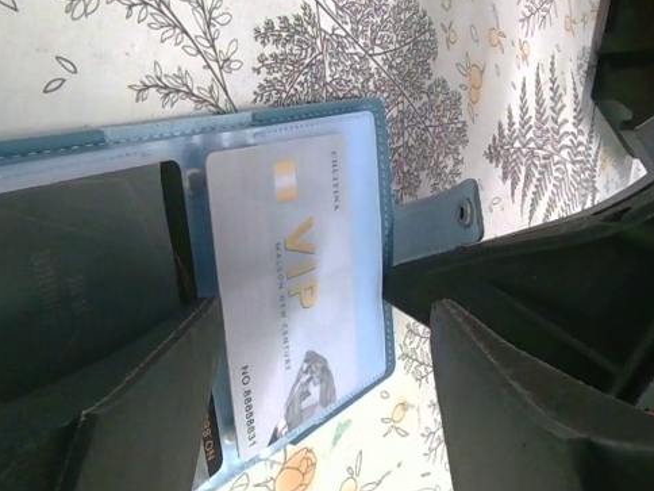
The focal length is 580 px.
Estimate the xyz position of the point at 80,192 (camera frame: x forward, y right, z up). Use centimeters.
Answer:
(12.1, -5.1, 1.1)

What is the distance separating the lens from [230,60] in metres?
0.156

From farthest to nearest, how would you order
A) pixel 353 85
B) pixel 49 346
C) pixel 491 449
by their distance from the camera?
pixel 353 85
pixel 49 346
pixel 491 449

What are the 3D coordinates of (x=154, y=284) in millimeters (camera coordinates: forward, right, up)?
(135, -40, -9)

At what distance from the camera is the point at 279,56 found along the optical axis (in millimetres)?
168

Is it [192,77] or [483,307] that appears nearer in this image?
[192,77]

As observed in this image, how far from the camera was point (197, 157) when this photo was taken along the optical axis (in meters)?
0.141

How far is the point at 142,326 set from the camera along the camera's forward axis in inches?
5.25

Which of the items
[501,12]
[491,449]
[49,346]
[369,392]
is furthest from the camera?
[501,12]

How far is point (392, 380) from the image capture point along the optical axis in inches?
9.04

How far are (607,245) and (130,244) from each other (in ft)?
0.429

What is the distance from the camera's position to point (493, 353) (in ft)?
0.341

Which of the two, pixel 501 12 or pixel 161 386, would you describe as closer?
pixel 161 386

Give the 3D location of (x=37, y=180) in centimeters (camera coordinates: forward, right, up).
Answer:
(11.5, -5.7, 1.3)

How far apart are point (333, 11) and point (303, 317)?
9.6 centimetres

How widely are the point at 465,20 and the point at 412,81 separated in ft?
0.153

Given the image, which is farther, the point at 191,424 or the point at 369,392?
the point at 369,392

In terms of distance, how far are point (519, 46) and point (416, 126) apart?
95 mm

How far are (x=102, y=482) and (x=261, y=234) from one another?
0.091m

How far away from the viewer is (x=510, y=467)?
8.3 cm

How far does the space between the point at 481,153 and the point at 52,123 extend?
7.45 inches

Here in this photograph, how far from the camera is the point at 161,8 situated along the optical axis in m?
0.139

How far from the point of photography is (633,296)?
0.166m
